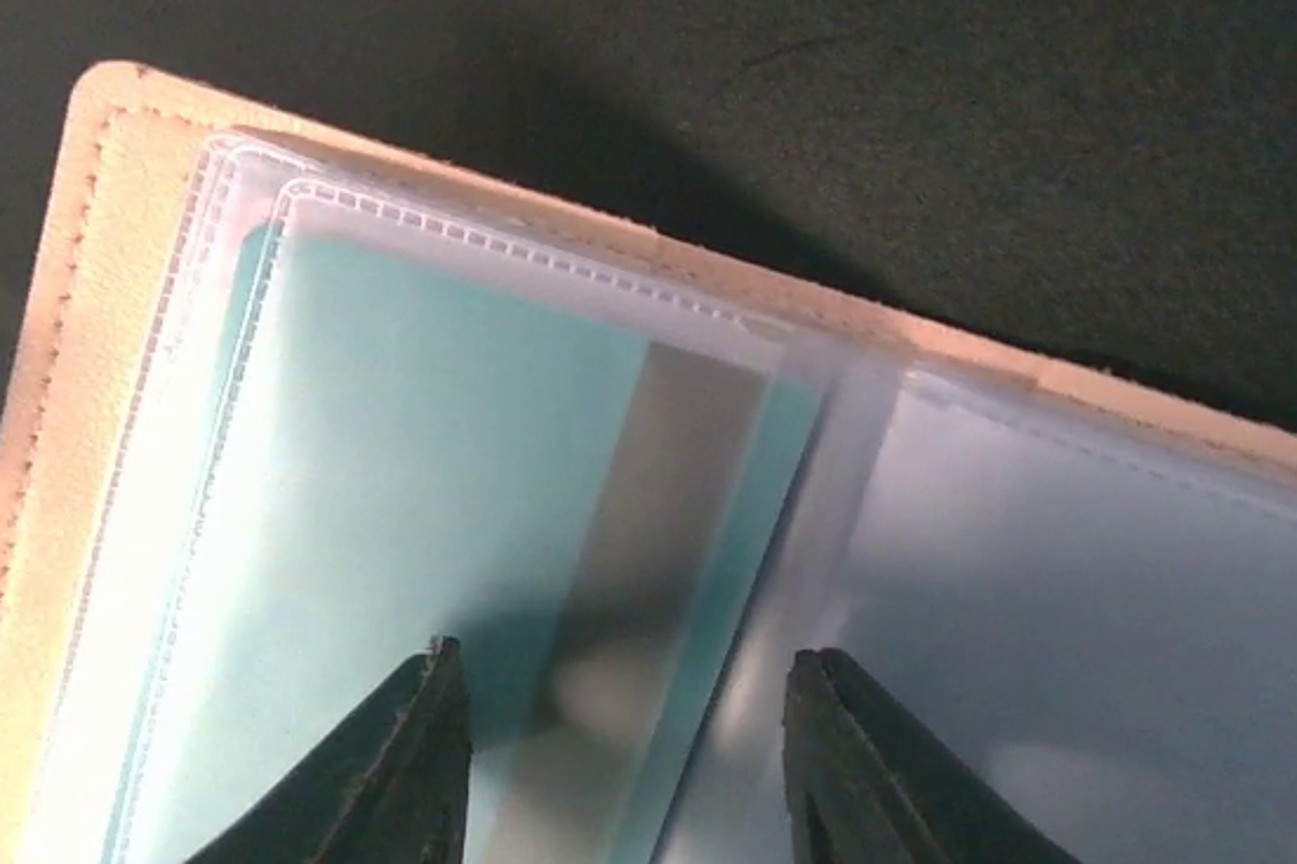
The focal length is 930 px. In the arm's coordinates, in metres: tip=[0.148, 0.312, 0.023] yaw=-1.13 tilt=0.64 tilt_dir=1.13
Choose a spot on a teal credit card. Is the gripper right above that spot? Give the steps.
Teal credit card: pixel (450, 457)
Spot straight below the gripper: (626, 700)
Gap right in the picture ≈ -0.014 m
Gap up in the picture ≈ 0.025 m
Picture right, in the arm's axes = (cos(yaw), sin(yaw)) = (cos(-1.13), sin(-1.13)) = (0.427, -0.904)
Picture up, in the arm's axes = (-sin(yaw), cos(yaw)) = (0.904, 0.427)
Move = gap right × picture right + gap up × picture up = -0.014 × (0.427, -0.904) + 0.025 × (0.904, 0.427) = (0.017, 0.023) m
New position = tip + move = (0.148, 0.312) + (0.017, 0.023) = (0.165, 0.335) m
Distance to move = √(0.017² + 0.023²) = 0.029 m
Lined up (within 0.02 m)? 0.029 ≥ 0.02, so no
